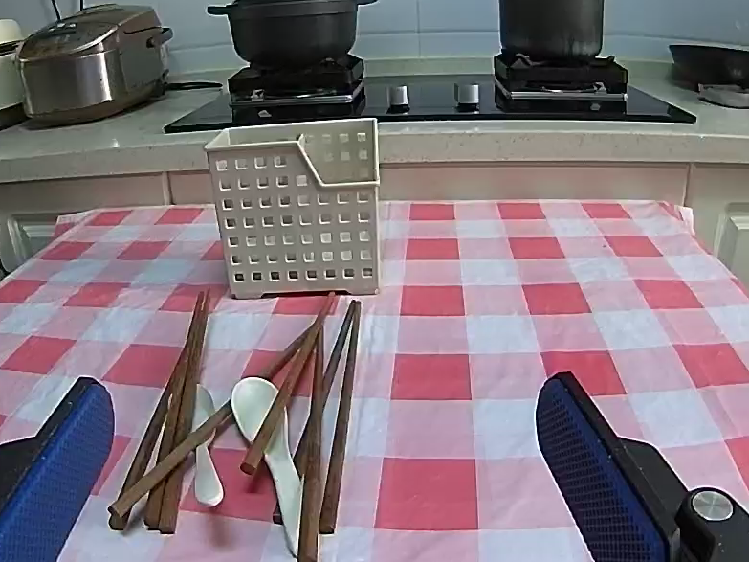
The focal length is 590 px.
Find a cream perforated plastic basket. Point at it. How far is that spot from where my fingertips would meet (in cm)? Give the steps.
Where the fingertips would meet: pixel (331, 392), depth ≈ 12.9 cm
Cream perforated plastic basket: pixel (294, 209), depth ≈ 51.5 cm
Forward = object depth - fingertip depth = 51.5 - 12.9 = 38.6 cm
Right of the fingertips ≈ -2.9 cm
Down from the fingertips ≈ -5.5 cm
Straight-line distance = sqrt(forward^2 + right^2 + down^2) = sqrt(38.6^2 + (-2.9)^2 + (-5.5)^2) = 39.1 cm
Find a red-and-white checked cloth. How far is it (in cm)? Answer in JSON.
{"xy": [513, 412], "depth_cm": 36.8}
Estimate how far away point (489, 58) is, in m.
1.231
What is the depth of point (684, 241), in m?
0.585
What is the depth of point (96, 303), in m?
0.560
